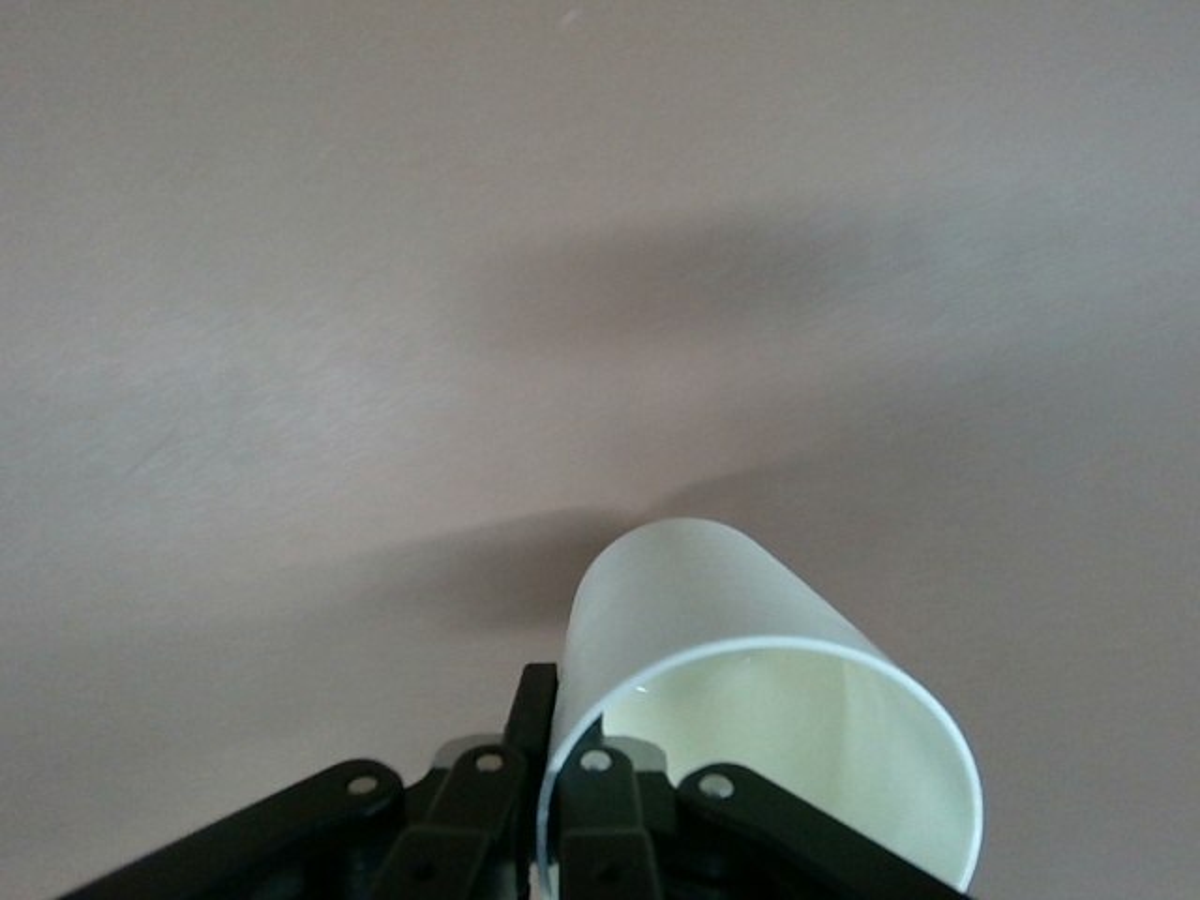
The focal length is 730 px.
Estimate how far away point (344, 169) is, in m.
0.205
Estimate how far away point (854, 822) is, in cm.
14.8
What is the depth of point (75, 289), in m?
0.204
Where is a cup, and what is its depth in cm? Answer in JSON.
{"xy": [732, 692], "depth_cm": 20.2}
